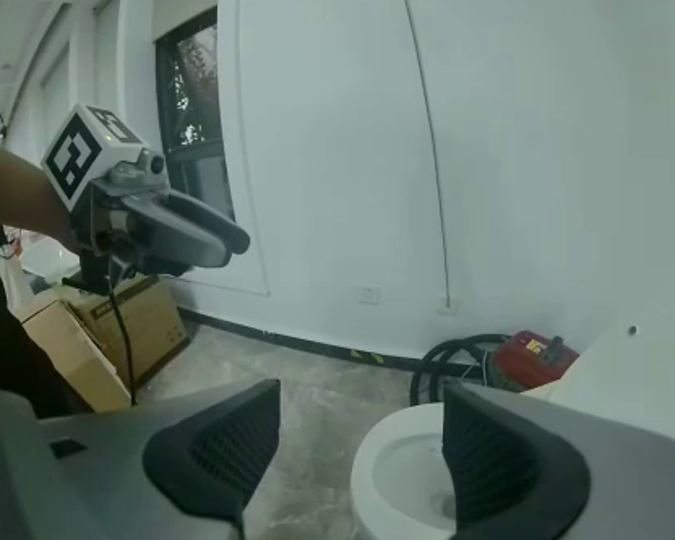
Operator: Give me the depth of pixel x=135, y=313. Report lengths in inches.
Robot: 40.2 inches
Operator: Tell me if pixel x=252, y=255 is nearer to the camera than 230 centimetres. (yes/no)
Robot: Yes
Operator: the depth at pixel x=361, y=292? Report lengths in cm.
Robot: 104.2 centimetres
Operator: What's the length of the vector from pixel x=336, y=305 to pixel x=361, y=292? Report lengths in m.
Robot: 0.141 metres
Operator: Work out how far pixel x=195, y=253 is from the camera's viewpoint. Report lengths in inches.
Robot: 7.3 inches
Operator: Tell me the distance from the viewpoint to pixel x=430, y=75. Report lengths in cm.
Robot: 61.6 centimetres
